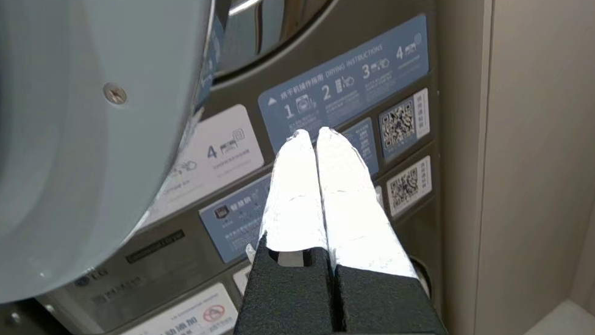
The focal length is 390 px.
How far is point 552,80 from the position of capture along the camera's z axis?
30.95 inches

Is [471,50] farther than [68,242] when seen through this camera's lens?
Yes

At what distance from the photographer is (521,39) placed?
671 mm

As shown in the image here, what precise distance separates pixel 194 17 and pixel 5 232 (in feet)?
0.520

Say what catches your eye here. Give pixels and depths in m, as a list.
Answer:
- blue instruction sticker [344,82]: 0.532 m
- beige wall [548,121]: 0.852 m
- open dryer door [73,121]: 0.141 m

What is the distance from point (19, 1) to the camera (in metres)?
0.116

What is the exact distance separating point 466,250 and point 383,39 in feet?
2.053

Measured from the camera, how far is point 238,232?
1.802ft

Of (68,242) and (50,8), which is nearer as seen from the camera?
(50,8)

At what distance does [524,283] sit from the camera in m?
1.188

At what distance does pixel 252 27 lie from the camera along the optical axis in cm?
42.3

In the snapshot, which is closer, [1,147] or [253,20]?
[1,147]

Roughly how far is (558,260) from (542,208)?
1.062ft

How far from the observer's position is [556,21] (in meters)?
0.698

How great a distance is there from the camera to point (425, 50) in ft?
1.977

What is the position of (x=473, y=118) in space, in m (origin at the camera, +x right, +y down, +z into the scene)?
(0.324, -0.090, 0.741)

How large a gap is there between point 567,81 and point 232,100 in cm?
72.6

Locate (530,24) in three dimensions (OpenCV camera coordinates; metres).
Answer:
(0.384, -0.237, 0.661)
